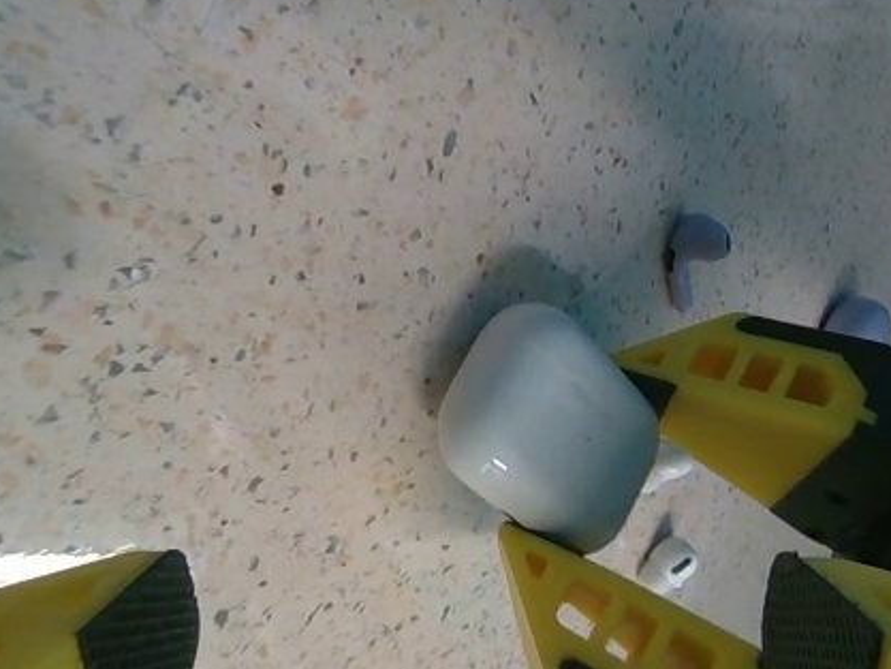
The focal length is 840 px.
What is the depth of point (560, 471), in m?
0.18
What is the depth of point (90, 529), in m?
0.14
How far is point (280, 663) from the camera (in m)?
0.18
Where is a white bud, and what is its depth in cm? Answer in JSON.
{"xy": [667, 563], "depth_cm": 29.5}
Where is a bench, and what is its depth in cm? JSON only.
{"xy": [103, 101], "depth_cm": 12.0}
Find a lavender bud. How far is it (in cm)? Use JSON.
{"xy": [697, 238], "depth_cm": 24.1}
